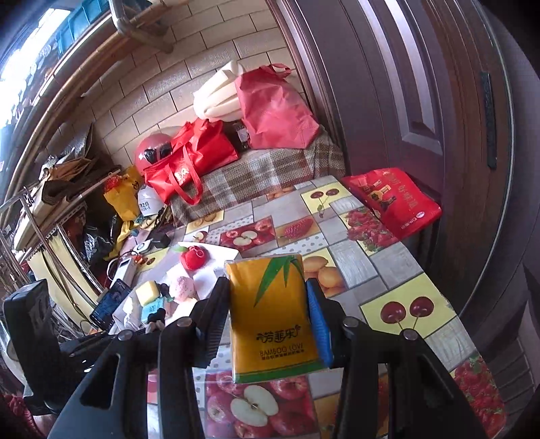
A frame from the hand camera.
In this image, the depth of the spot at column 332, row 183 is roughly 61.1 centimetres.
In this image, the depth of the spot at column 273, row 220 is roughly 57.6 centimetres.
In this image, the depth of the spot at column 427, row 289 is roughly 24.4 centimetres.
